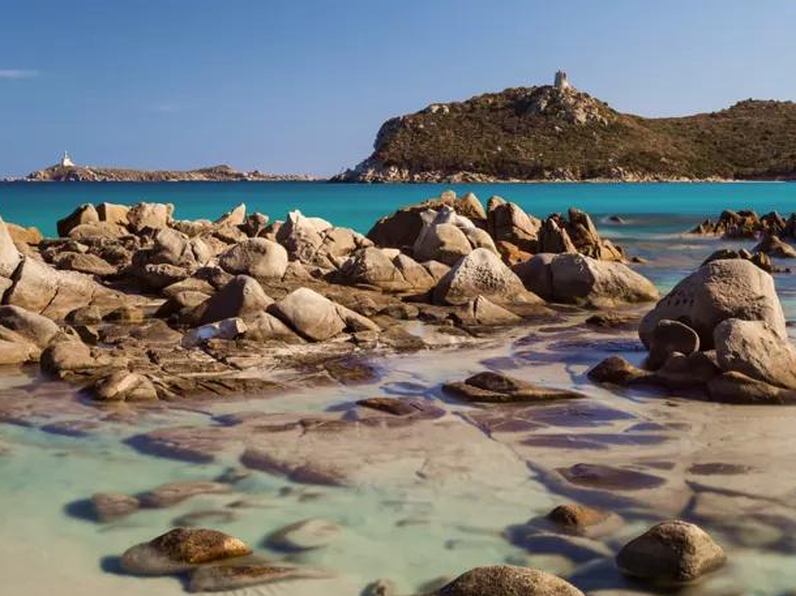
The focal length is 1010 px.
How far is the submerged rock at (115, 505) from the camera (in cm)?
629.9
